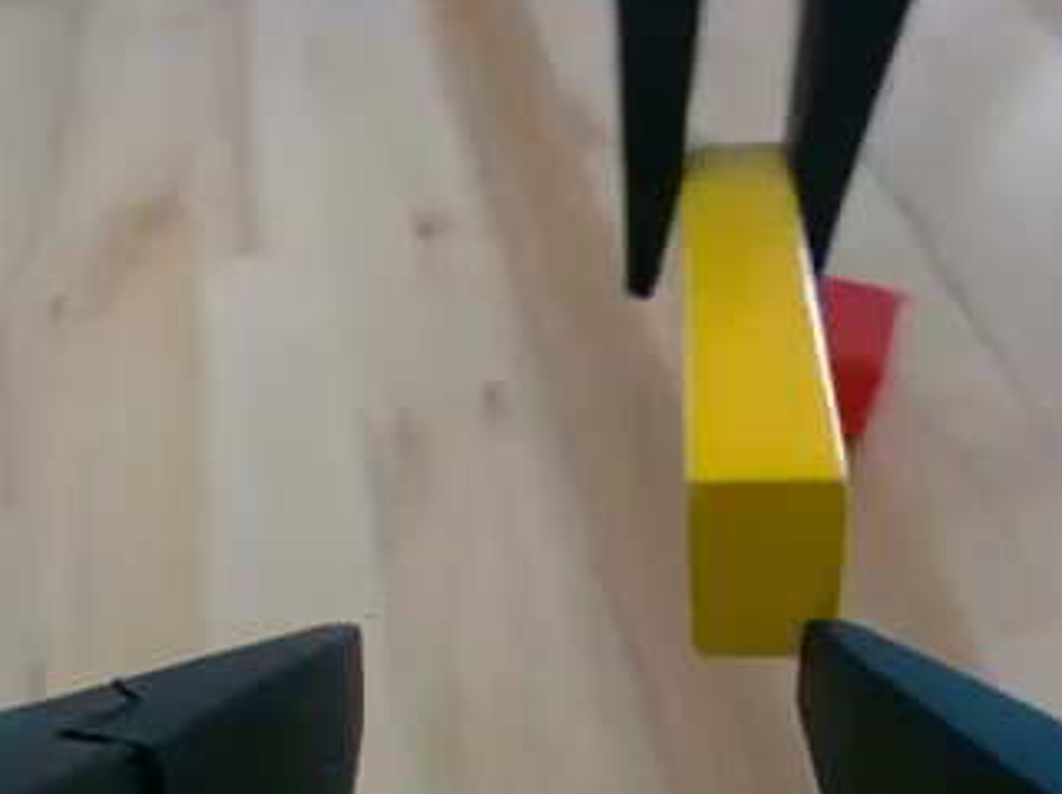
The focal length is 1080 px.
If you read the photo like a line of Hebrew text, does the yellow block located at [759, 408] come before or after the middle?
before
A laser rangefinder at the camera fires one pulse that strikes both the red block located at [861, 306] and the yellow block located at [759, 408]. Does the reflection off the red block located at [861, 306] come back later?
yes
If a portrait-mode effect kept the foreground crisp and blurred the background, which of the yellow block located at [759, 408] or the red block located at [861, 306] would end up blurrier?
the red block
